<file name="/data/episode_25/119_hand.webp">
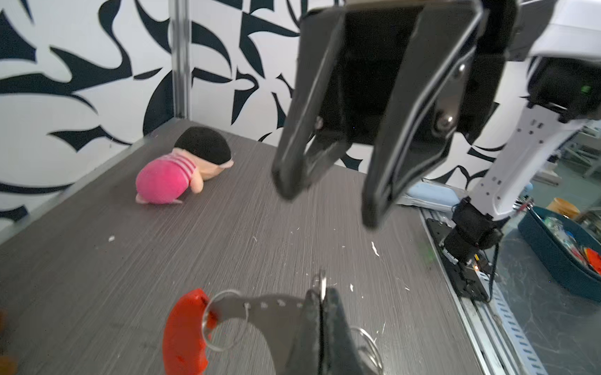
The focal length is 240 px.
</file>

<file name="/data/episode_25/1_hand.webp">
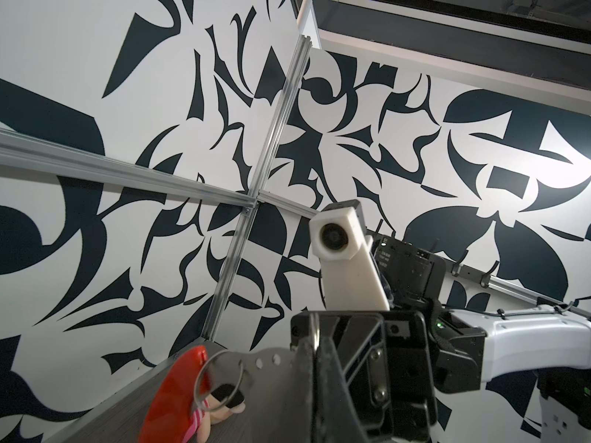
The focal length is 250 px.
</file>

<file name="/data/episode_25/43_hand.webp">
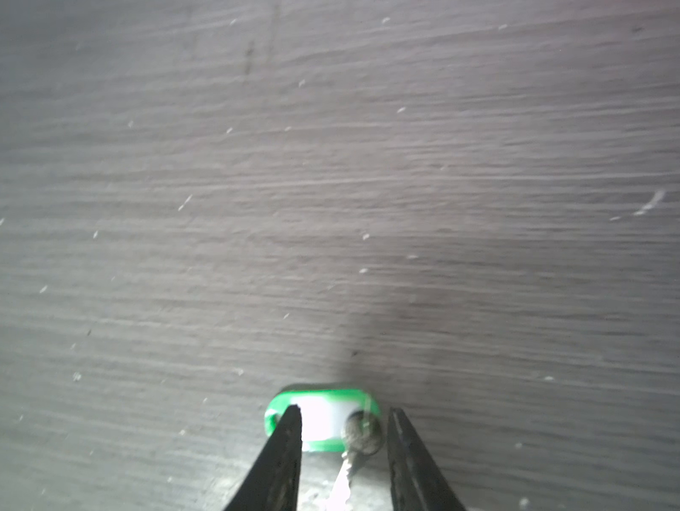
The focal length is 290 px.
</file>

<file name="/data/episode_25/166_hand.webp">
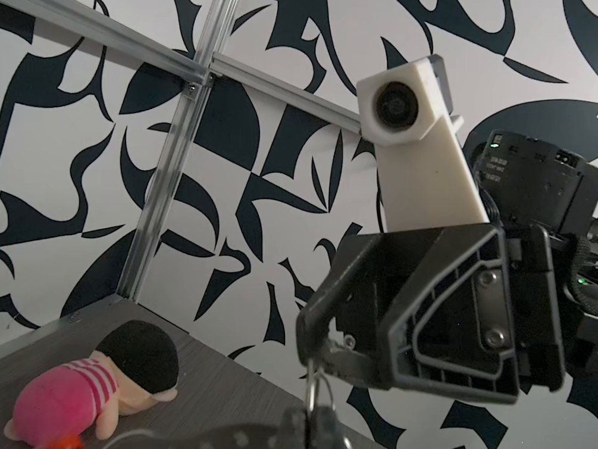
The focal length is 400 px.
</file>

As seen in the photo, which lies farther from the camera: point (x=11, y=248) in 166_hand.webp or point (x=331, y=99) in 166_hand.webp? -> point (x=331, y=99) in 166_hand.webp
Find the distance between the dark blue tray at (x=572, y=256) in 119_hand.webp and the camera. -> 517 mm
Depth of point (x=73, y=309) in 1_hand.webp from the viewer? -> 421 mm
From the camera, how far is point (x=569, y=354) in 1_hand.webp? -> 273 mm
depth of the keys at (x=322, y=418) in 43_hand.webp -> 116 mm
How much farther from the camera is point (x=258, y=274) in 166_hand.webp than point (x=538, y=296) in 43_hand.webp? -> 664 mm
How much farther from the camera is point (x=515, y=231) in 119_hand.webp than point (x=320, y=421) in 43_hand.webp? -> 565 mm
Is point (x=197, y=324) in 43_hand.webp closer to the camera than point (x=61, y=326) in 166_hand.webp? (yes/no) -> yes
